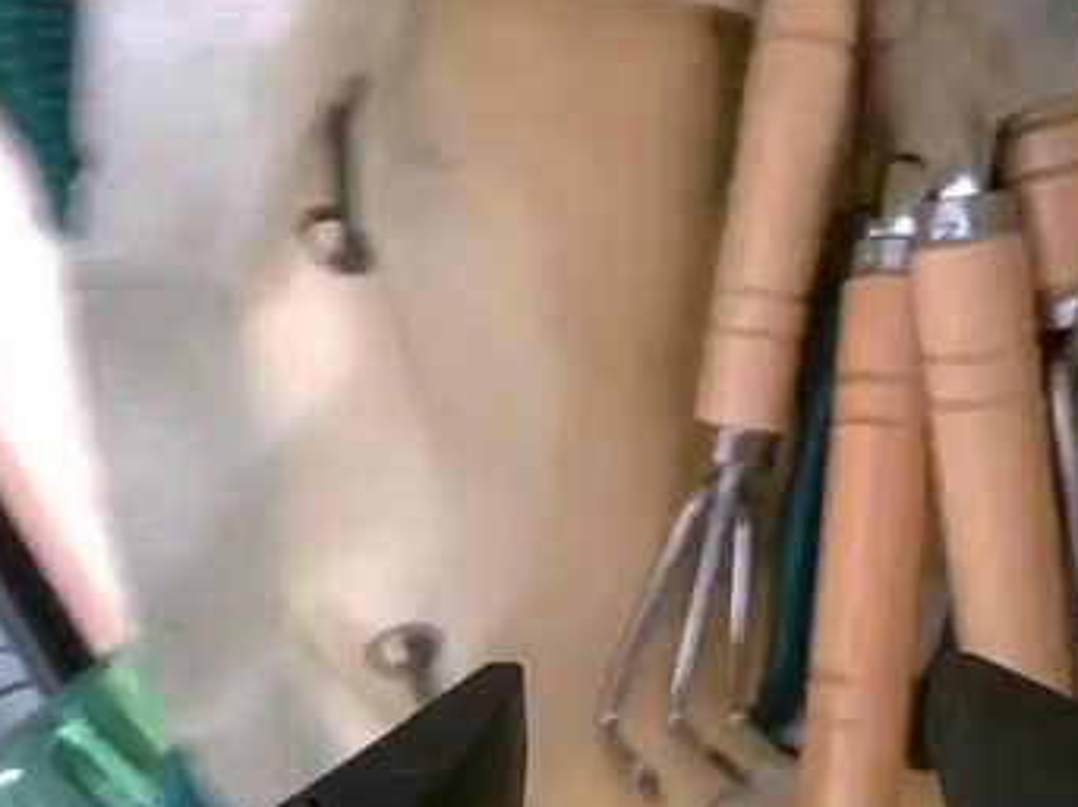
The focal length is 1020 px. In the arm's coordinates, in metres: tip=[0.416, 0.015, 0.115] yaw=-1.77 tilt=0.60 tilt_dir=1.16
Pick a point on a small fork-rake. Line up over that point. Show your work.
Small fork-rake: at (751, 319)
Where the gripper would land: (920, 555)
Offset right in the image ≈ -0.032 m
Offset up in the image ≈ 0.035 m
Image right, in the arm's axes = (cos(yaw), sin(yaw)) = (cos(-1.77), sin(-1.77)) = (-0.198, -0.980)
Image up, in the arm's axes = (-sin(yaw), cos(yaw)) = (0.980, -0.198)
Move = offset right × image right + offset up × image up = -0.032 × (-0.198, -0.980) + 0.035 × (0.980, -0.198) = (0.041, 0.024) m
New position = tip + move = (0.416, 0.015) + (0.041, 0.024) = (0.457, 0.039) m
Distance to move = √(0.041² + 0.024²) = 0.048 m
Lined up before the move (within 0.02 m)? 0.048 ≥ 0.02, so no
